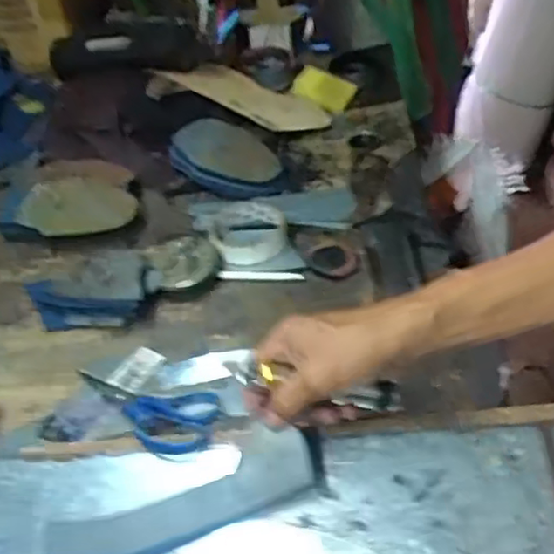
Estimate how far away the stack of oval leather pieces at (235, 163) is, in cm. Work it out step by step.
Opposite edges: (174, 133), (286, 188)
Physical size ~ 16.2 cm
Apparent size = sqrt((286 - 174)**2 + (188 - 133)**2) = 125 px
Focal length ~ 630 px
Depth = focal length * physical size / apparent size = 630 * 16.2 / 125 = 81.6 cm
